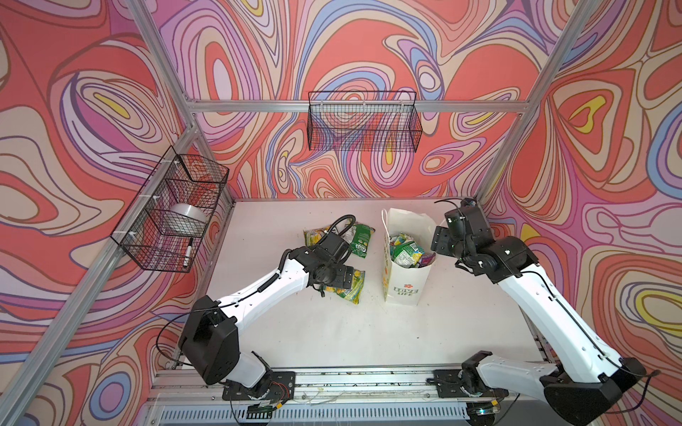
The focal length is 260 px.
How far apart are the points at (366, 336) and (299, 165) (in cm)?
74.0
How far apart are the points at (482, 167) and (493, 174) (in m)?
0.055
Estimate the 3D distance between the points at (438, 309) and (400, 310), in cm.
13.1
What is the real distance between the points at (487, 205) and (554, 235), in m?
0.416
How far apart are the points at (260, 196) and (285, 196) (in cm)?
11.8
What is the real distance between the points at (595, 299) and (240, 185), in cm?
132.2
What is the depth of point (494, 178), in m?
1.167
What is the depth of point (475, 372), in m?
0.644
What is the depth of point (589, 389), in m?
0.378
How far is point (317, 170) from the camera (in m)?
1.156
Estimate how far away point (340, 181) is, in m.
1.216
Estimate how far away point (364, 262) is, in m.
1.028
